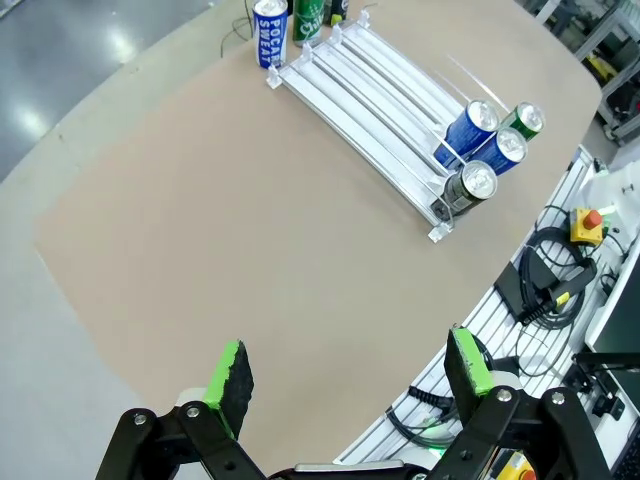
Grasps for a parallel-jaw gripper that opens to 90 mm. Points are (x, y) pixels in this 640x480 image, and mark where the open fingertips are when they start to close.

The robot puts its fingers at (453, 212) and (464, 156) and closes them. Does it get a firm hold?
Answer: Yes

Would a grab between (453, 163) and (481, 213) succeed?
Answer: Yes

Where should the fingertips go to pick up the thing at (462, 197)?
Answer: [[441, 177], [494, 200]]

